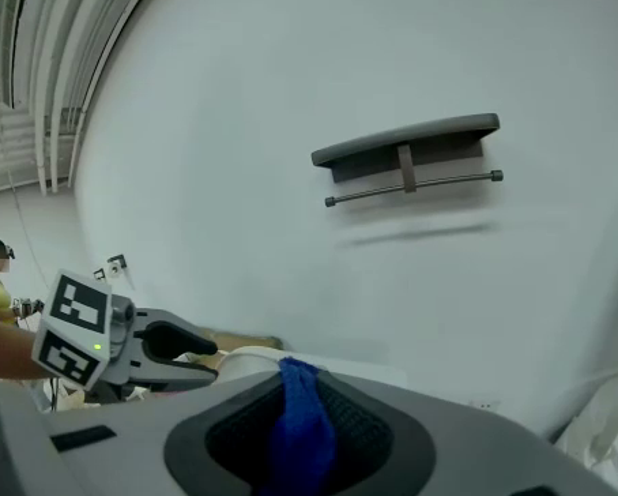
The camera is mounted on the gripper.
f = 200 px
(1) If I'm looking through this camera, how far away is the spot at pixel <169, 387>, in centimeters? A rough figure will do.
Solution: about 16 centimeters
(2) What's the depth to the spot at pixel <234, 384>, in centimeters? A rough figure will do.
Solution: about 8 centimeters
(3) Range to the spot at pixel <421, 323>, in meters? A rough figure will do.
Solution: about 0.40 meters
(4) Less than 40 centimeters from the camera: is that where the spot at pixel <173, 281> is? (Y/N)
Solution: N
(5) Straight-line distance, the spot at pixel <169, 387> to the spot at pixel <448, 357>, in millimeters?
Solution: about 530 millimeters
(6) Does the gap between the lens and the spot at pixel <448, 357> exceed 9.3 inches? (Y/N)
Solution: Y
